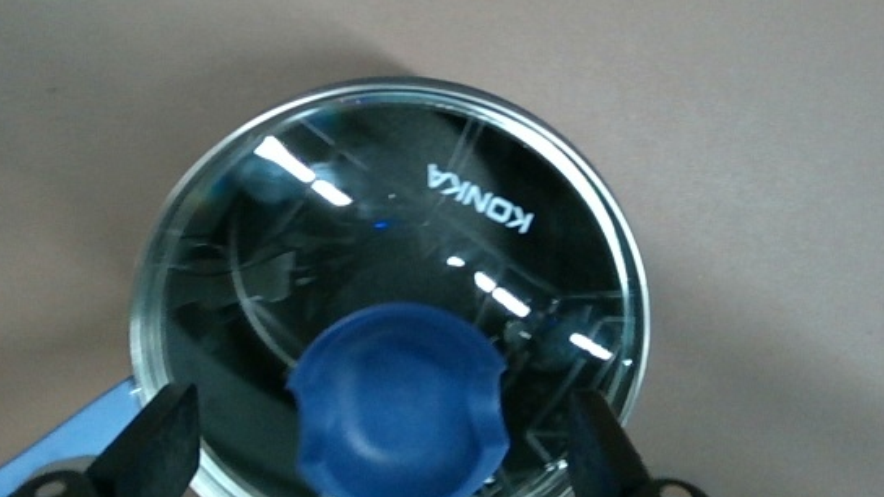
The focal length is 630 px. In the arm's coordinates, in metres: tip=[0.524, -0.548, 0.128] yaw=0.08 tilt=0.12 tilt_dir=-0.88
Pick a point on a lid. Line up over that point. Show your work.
Lid: at (398, 192)
Spot straight below the gripper: (384, 423)
Offset right in the image ≈ 0.006 m
Offset up in the image ≈ 0.053 m
Image right, in the arm's axes = (cos(yaw), sin(yaw)) = (cos(0.08), sin(0.08)) = (0.997, 0.080)
Image up, in the arm's axes = (-sin(yaw), cos(yaw)) = (-0.080, 0.997)
Move = offset right × image right + offset up × image up = 0.006 × (0.997, 0.080) + 0.053 × (-0.080, 0.997) = (0.002, 0.053) m
Goal = tip + move = (0.524, -0.548) + (0.002, 0.053) = (0.526, -0.495) m
Length of the move = √(0.002² + 0.053²) = 0.053 m
Lined up to begin with (within 0.02 m)? 0.053 ≥ 0.02, so no
